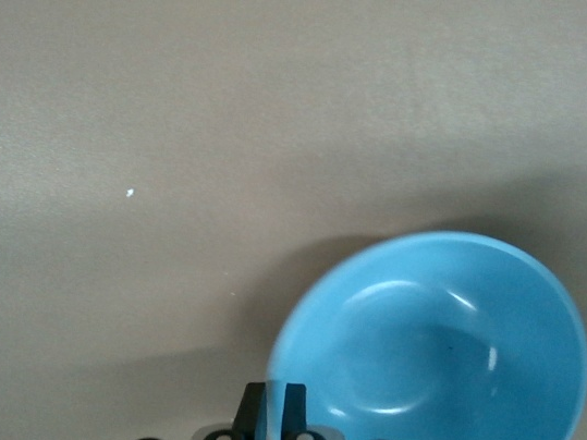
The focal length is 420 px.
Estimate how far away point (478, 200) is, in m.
0.20
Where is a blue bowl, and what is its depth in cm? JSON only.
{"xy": [439, 343], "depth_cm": 19.4}
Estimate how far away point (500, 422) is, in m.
0.19
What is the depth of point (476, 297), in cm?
18.5
